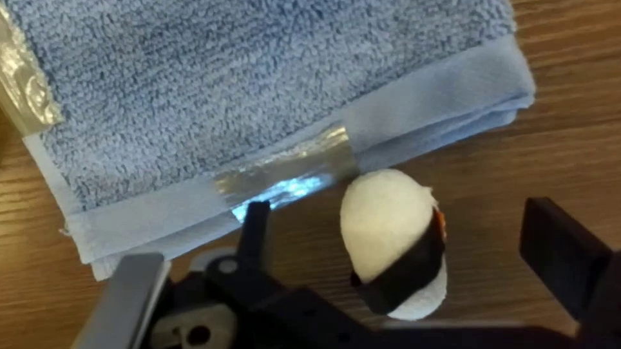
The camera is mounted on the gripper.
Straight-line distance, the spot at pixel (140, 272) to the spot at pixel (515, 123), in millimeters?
roughly 146 millimeters
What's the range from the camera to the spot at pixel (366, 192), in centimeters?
roughly 17.6 centimeters
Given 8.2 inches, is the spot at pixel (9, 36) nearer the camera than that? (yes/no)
yes
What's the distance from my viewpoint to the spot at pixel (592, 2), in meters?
roughly 0.168 meters
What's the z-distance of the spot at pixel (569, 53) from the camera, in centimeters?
roughly 17.4 centimeters
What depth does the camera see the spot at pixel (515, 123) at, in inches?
roughly 7.2 inches
